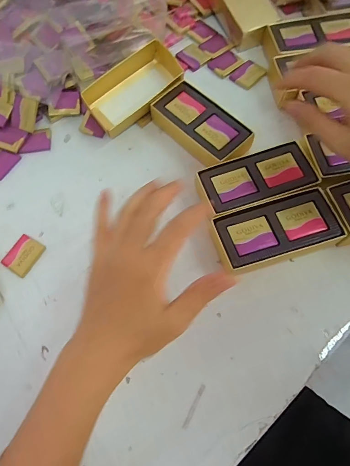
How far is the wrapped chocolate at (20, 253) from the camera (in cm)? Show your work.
Opposite edges: (35, 239), (11, 271)
Actual size ≈ 4.4 cm
Size in pixels = sqrt((35 - 11)^2 + (271 - 239)^2) = 40 px
Focal length ≈ 320 px
Depth = focal length * actual size / size in pixels = 320 * 4.4 / 40 = 35.2 cm
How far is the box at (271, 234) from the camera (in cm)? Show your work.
Opposite edges: (216, 250), (336, 214)
Actual size ≈ 12.4 cm
Size in pixels = sqrt((336 - 216)^2 + (250 - 214)^2) = 125 px
Depth = focal length * actual size / size in pixels = 320 * 12.4 / 125 = 31.7 cm
